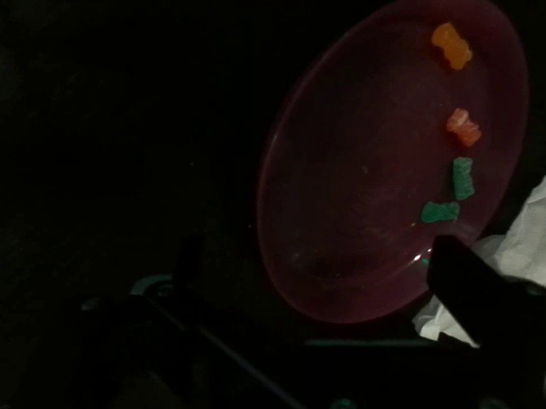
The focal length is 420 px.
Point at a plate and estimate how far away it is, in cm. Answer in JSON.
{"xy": [353, 169], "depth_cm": 22.9}
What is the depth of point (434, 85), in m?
0.232
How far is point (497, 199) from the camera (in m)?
0.270
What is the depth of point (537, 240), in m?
0.348
